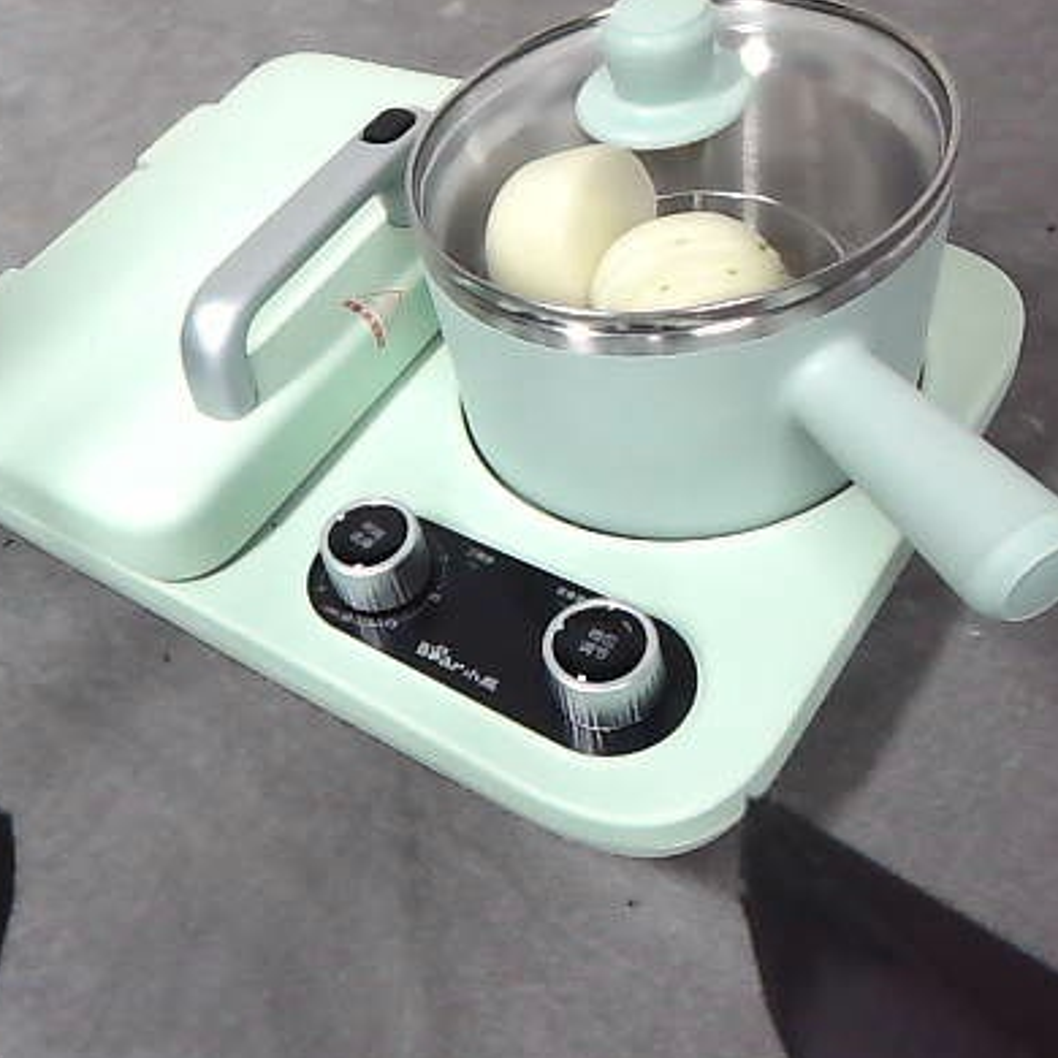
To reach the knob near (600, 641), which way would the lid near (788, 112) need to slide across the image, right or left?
Left
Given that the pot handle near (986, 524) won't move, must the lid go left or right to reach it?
Right
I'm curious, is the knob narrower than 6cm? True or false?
True
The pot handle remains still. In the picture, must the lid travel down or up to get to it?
Down
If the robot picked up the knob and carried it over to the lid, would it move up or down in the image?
Up
